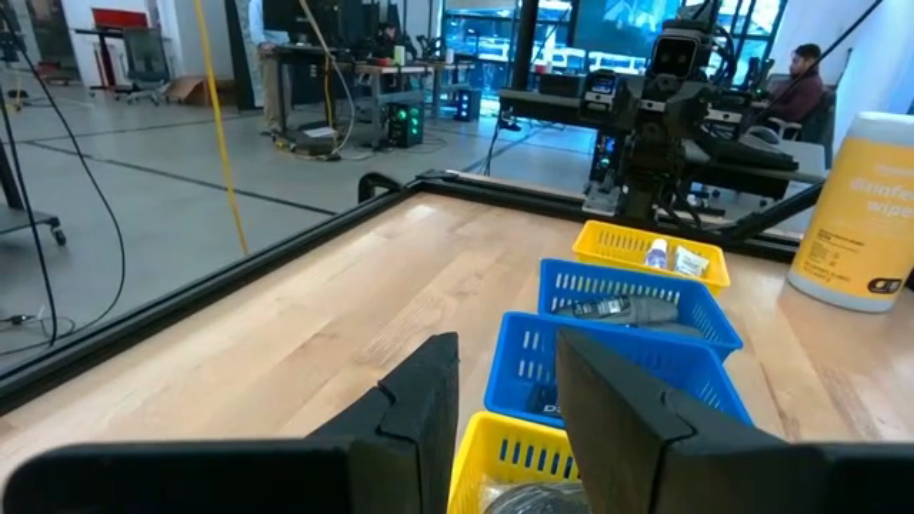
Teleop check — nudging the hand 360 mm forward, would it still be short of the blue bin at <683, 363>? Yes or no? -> no
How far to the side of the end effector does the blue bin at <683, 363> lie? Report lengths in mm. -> right by 151 mm
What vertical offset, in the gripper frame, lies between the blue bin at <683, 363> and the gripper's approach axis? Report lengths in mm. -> down by 128 mm
